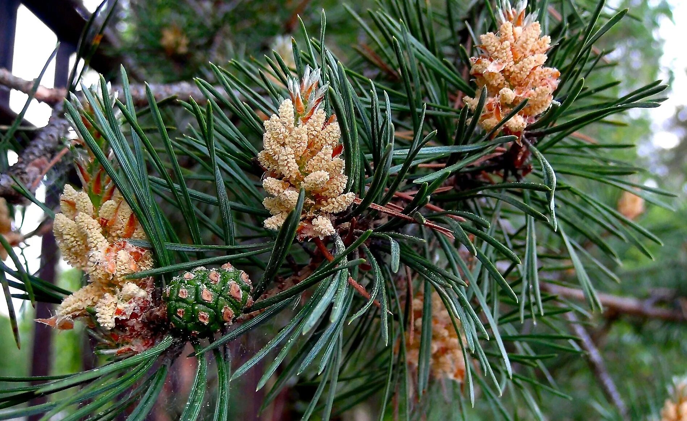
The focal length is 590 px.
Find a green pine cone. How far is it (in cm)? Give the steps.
Location: (206, 300)
Edges: (167, 316), (250, 281)
Size in the image = sqrt((250 - 167)^2 + (316 - 281)^2) = 90 px
Real size: about 2.7 cm
Distance = focal length * real size / size in the image = 590 * 2.7 / 90 = 17.7 cm
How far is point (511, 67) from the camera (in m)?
0.196
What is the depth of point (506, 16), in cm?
21.0
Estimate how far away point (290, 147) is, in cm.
16.7
